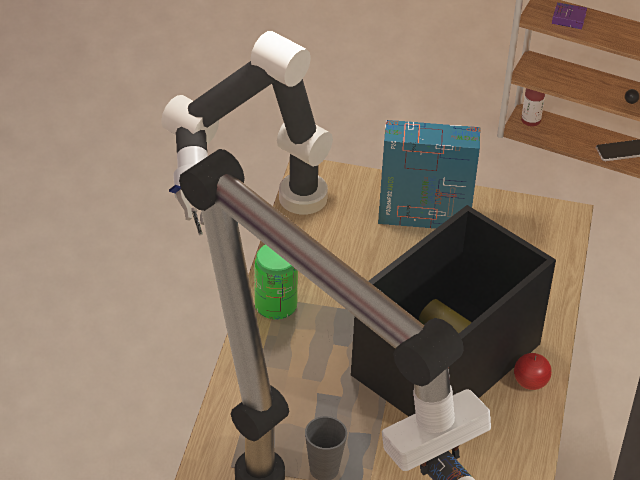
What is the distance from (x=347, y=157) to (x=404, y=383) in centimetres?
201.4

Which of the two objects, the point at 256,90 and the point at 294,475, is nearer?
the point at 294,475

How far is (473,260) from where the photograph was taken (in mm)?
2894

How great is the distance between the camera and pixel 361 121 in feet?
15.74

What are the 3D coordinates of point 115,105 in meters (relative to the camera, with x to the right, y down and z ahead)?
(-0.625, -0.411, 4.818)

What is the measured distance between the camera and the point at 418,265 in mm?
2790

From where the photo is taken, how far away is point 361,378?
2814 mm

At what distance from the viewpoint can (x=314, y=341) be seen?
9.482ft

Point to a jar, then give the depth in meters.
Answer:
(274, 285), 2.856 meters

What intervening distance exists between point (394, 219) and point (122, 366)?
1.22 meters

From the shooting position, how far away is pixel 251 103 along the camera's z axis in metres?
4.84

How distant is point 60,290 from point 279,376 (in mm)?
1560

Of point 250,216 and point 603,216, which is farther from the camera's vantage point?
point 603,216

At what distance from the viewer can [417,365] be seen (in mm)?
2080

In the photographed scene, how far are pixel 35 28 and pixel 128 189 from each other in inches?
33.18

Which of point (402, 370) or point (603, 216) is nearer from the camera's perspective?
point (402, 370)

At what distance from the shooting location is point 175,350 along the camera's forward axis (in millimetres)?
4109

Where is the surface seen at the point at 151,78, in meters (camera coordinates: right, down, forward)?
(-0.526, -0.504, 4.918)
